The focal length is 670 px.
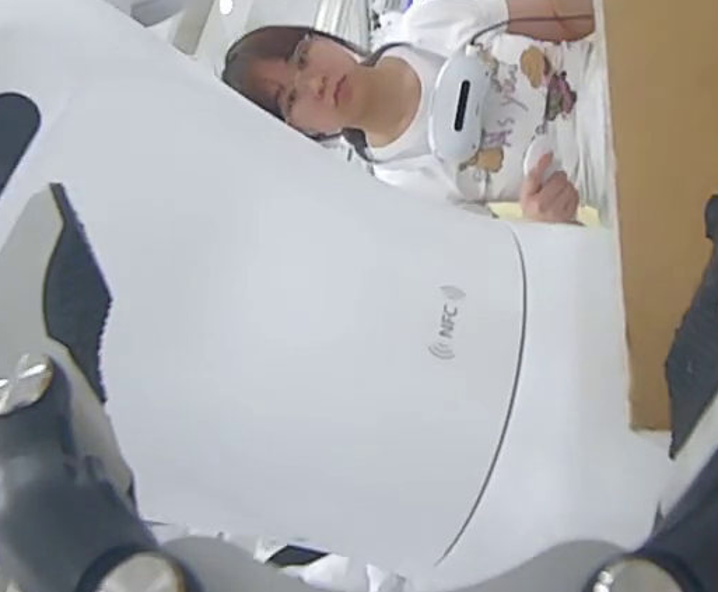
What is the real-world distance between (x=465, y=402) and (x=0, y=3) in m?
0.289

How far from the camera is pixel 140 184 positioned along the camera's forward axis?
31.5cm

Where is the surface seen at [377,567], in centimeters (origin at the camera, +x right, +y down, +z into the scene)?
(0.8, 14.4, 39.6)

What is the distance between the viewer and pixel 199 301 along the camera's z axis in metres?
0.317

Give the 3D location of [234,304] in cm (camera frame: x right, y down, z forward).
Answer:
(-6.0, 0.2, 32.2)

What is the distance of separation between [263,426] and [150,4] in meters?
0.324

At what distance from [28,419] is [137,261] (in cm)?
23.9

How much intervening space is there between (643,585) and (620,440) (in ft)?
0.985

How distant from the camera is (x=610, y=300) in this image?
1.205 ft

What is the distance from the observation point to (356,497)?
1.155 ft

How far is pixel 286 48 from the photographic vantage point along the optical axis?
97.1cm

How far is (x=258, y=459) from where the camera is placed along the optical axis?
1.104ft

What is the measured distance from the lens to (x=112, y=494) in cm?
7.8

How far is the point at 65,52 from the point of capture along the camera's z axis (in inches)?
12.11

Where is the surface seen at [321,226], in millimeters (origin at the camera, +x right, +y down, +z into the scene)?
(-23, -37, 350)

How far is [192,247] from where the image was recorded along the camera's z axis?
0.320 metres

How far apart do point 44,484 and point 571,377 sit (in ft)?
0.998

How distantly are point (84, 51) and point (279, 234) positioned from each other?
0.128 metres
